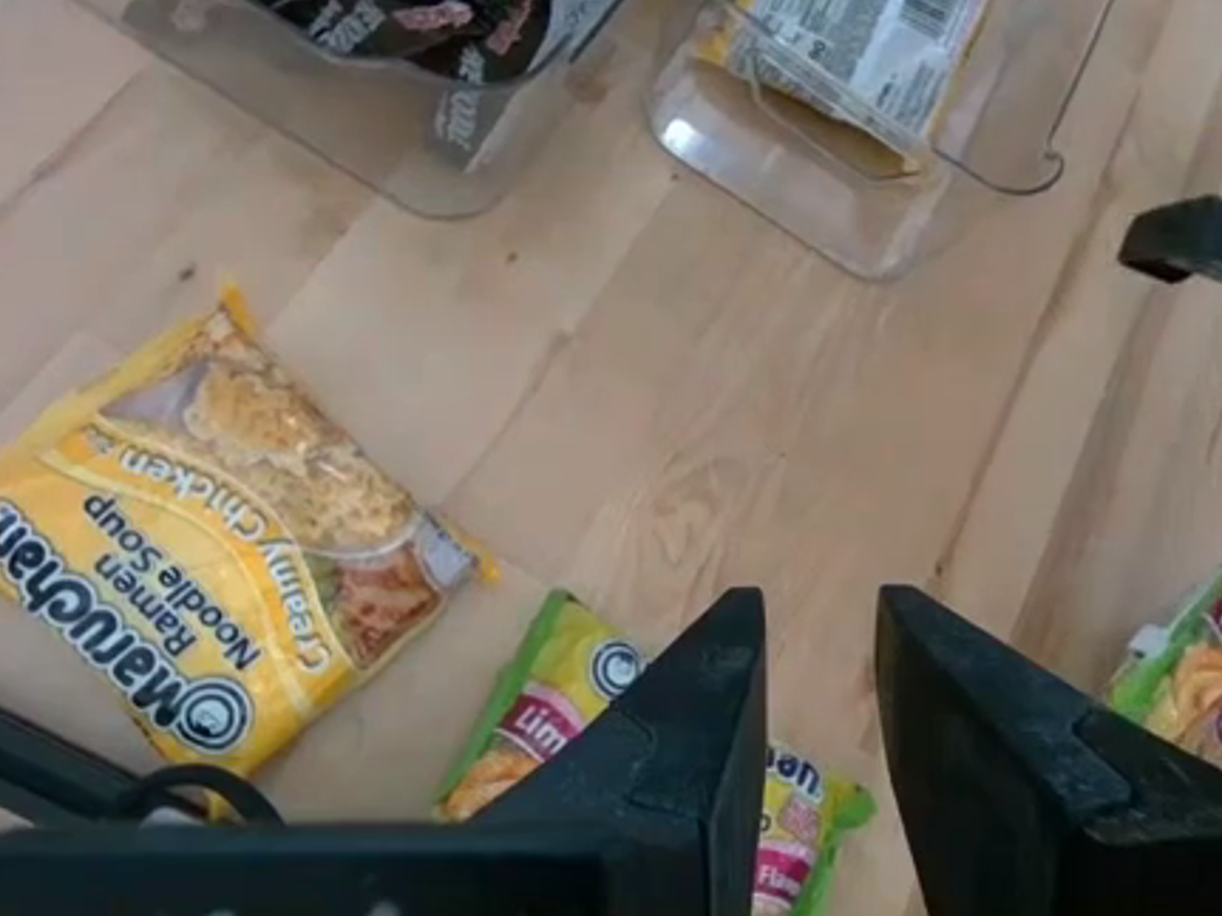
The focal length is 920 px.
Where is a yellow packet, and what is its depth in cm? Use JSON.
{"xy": [191, 526], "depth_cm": 28.3}
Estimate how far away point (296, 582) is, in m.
0.289
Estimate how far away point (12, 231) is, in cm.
31.6
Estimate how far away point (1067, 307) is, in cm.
47.2
